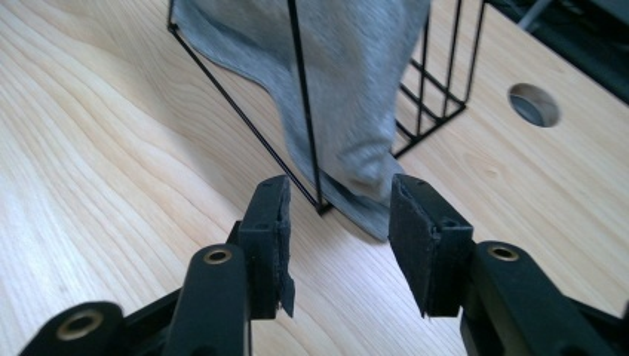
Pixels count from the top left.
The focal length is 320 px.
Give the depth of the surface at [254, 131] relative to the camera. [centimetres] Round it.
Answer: 22
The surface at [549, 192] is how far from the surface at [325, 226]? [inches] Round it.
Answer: 7
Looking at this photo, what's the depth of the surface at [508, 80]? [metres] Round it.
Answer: 0.30
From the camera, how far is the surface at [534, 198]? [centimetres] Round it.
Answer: 24
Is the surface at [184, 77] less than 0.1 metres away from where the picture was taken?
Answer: No.
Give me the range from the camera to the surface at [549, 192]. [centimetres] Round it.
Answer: 25
